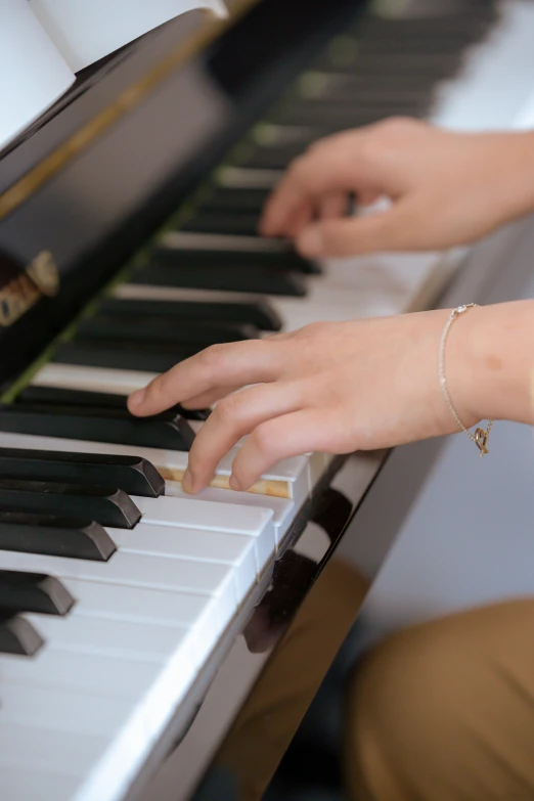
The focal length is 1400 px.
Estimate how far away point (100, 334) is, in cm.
69.9
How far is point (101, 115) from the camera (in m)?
0.707
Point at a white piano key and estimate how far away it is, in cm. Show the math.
Position in the image: (109, 636)
Edges: (24, 616), (191, 653)
Size in pixels = sqrt((191 - 24)**2 + (653 - 616)**2) = 171 px
True size ~ 6.4 cm
Depth = focal length * true size / size in pixels = 1400 * 6.4 / 171 = 52.4 cm
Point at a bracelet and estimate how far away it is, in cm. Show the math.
Position in the image: (480, 432)
Edges: (451, 311), (480, 454)
Size in pixels = sqrt((480 - 451)**2 + (454 - 311)**2) = 146 px
True size ~ 6.3 cm
Depth = focal length * true size / size in pixels = 1400 * 6.3 / 146 = 60.4 cm
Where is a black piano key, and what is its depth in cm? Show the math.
Position in the image: (100, 402)
Edges: (23, 390), (207, 418)
Size in pixels = sqrt((207 - 23)**2 + (418 - 390)**2) = 186 px
True size ~ 8.7 cm
Depth = focal length * true size / size in pixels = 1400 * 8.7 / 186 = 65.5 cm
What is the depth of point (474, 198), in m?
0.767
